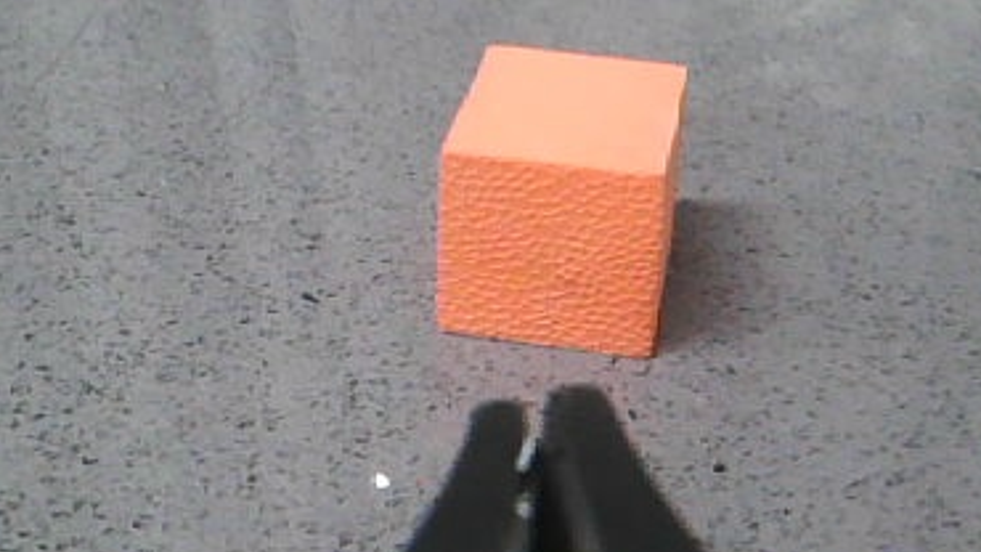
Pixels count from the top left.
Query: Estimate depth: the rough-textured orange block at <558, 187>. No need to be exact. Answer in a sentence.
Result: It's about 0.33 metres away.
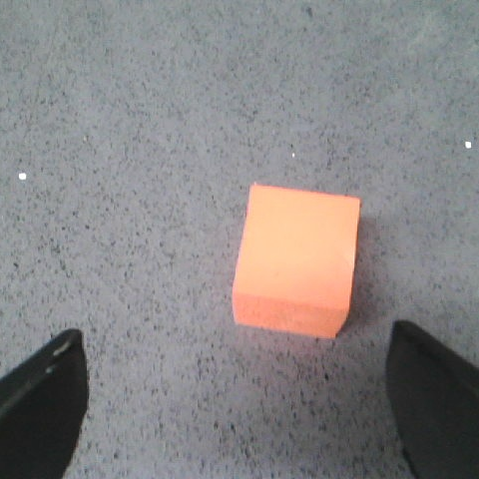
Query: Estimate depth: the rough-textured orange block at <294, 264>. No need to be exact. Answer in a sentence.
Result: It's about 0.25 metres away.
